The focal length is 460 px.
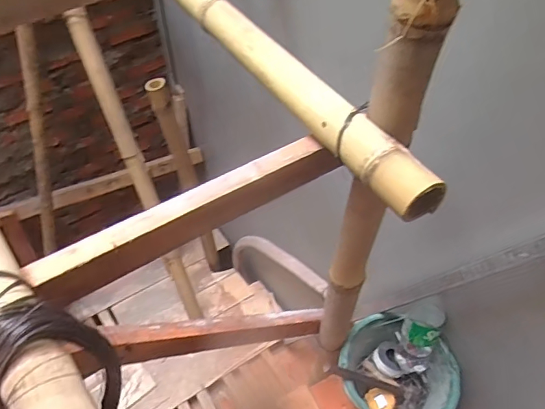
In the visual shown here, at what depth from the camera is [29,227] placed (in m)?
1.735

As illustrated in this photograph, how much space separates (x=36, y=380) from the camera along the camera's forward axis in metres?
0.380

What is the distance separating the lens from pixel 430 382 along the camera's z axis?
1.123 metres

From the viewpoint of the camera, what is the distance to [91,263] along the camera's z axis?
53.7 centimetres

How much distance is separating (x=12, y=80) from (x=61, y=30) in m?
0.222

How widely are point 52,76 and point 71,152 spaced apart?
0.956ft

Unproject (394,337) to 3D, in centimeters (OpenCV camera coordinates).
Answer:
(30.6, 33.2, 114.4)

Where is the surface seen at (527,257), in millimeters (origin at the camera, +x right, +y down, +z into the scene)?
(399, 83, 711)

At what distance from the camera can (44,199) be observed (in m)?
1.640

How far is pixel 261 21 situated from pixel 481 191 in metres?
0.631

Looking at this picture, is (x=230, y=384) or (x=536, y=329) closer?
(x=536, y=329)

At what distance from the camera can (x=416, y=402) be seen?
1.115 metres

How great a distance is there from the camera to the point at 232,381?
1.802m

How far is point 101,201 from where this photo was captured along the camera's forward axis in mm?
1953

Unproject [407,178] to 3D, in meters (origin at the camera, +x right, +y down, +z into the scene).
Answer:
(0.153, -0.030, 0.523)

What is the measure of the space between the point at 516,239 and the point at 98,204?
5.413 ft

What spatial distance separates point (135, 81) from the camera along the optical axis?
1.757 metres

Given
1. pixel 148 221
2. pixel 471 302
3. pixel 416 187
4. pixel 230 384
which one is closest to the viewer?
pixel 416 187

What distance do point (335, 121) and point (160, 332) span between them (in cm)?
42.4

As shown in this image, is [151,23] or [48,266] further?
[151,23]

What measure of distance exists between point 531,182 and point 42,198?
60.25 inches

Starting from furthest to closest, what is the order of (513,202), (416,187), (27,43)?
(27,43)
(513,202)
(416,187)
